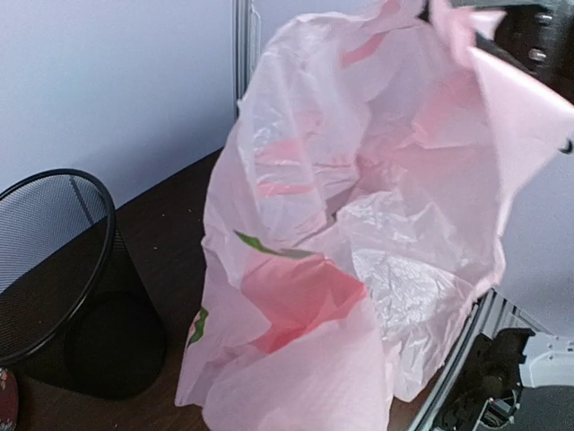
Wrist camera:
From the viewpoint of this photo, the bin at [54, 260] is 49.1 centimeters away.
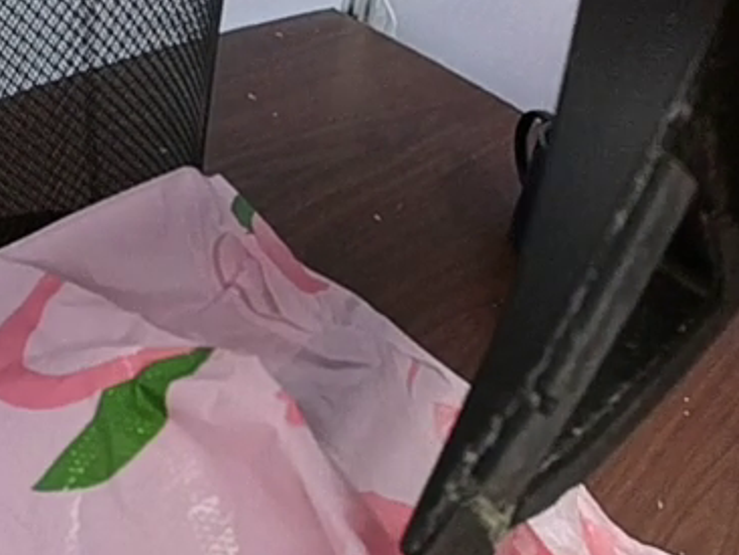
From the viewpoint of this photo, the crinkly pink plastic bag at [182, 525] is 10.1 centimeters away.
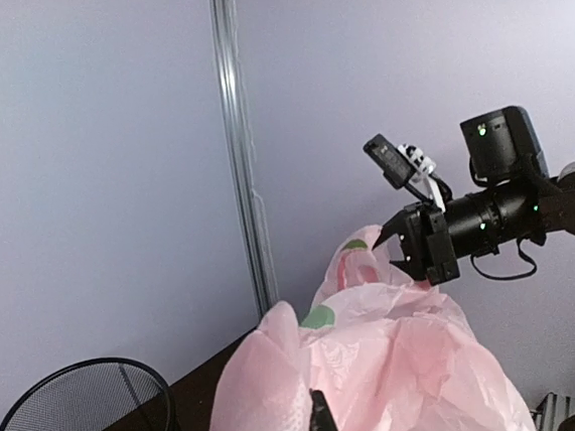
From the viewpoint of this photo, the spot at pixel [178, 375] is 70.2 centimeters away.
